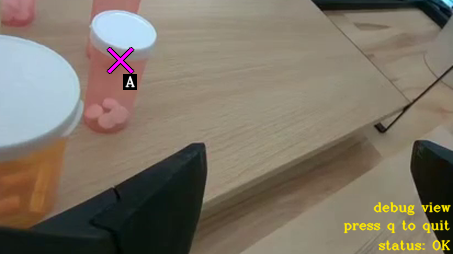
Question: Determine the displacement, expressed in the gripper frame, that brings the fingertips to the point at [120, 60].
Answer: From the current fingertip position, the point at [120, 60] is reached by moving 75 millimeters to the left, 19 millimeters up and 46 millimeters forward.

